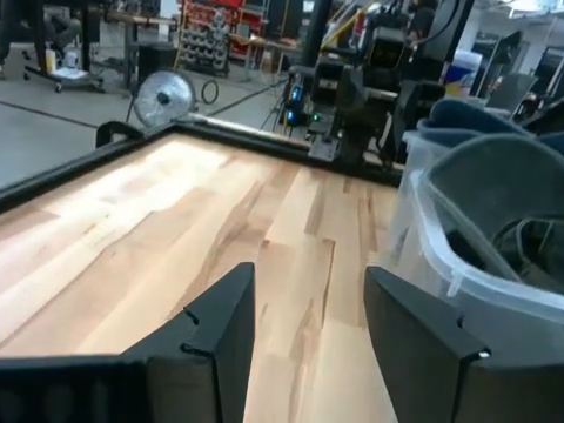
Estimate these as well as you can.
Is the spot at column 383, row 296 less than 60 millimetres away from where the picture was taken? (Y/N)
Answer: N
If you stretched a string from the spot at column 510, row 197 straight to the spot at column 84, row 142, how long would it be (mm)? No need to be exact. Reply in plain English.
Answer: I'd say 2424 millimetres.
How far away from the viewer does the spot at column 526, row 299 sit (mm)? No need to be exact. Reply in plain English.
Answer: Roughly 199 millimetres.
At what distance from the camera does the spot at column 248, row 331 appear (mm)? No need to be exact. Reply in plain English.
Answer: Roughly 90 millimetres from the viewpoint.
